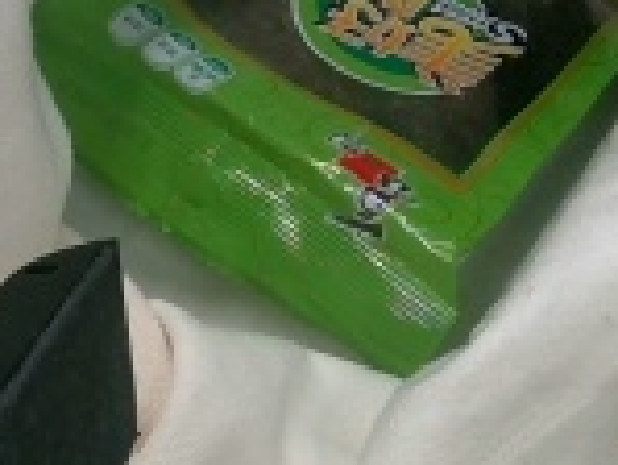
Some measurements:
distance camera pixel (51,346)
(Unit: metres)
0.084 m
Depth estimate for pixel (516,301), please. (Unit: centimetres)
15.9 cm
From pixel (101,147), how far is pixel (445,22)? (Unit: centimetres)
8.9 cm
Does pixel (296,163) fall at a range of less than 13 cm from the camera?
no
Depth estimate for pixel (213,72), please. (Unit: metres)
0.210 m
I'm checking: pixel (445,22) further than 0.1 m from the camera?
yes
